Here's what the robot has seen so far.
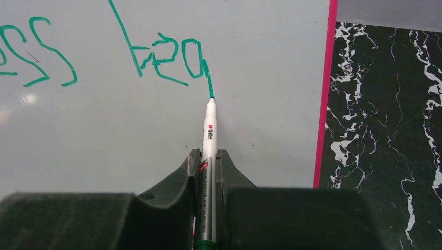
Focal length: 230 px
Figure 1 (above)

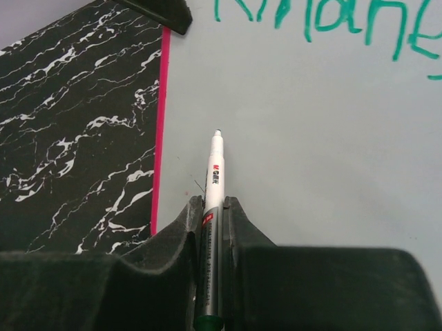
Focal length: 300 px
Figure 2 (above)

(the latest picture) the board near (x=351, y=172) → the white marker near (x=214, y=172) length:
0.10 m.
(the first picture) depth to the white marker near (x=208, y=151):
0.14 m.
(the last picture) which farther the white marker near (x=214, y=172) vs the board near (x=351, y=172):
The board.
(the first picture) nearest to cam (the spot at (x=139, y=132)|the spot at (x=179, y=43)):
The spot at (x=179, y=43).
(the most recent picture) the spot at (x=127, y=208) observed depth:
0.34 m.
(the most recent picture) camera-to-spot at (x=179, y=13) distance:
0.19 m.
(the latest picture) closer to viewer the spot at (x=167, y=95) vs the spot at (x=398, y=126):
The spot at (x=398, y=126).
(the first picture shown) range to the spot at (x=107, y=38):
0.17 m.
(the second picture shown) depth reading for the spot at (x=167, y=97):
0.22 m.
